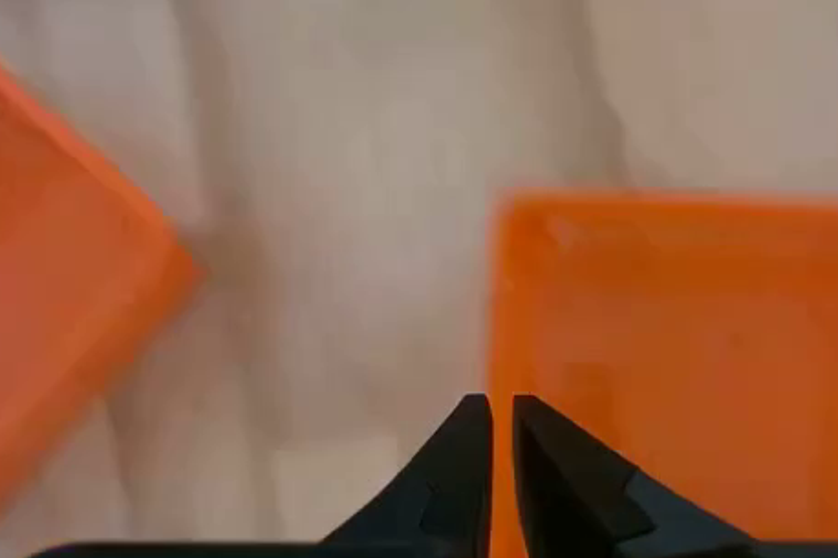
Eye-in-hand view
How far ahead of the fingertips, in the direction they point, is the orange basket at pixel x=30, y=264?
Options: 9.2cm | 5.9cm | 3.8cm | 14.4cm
9.2cm
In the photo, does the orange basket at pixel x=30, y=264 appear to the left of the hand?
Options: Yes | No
Yes
